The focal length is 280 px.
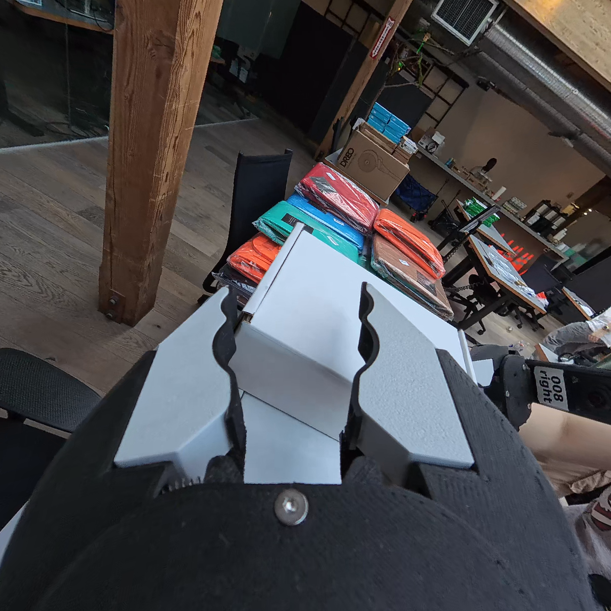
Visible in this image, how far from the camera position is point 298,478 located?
0.485ft

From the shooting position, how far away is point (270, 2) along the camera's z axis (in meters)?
3.531

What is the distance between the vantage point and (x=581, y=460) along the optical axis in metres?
0.429

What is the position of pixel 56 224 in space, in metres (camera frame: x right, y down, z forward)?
(-1.426, -0.460, 1.588)

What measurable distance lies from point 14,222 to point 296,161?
395.8 cm

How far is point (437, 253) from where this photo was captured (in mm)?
1217

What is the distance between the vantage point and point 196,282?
71.87 inches

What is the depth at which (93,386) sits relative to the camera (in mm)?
1161

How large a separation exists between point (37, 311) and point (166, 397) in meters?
1.658

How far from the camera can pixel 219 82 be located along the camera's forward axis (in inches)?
180.18

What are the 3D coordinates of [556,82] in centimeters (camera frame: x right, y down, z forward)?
(368.7, -326.5, 426.4)

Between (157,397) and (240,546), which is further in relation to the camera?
(157,397)

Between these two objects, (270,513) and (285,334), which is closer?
(270,513)

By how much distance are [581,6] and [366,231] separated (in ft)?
17.062

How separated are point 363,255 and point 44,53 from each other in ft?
11.529

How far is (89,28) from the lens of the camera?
72.84 inches

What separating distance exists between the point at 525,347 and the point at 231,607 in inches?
205.22

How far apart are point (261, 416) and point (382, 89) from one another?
20.112ft

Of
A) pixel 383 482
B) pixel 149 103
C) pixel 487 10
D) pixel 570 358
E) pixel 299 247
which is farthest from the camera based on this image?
pixel 487 10

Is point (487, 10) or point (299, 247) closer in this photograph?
point (299, 247)

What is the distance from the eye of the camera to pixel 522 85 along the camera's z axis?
4.817 meters

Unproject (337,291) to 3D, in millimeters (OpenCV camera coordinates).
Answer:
(20, -8, 173)

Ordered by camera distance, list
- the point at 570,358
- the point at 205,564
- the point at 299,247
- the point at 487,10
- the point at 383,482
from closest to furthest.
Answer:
the point at 205,564, the point at 383,482, the point at 299,247, the point at 570,358, the point at 487,10
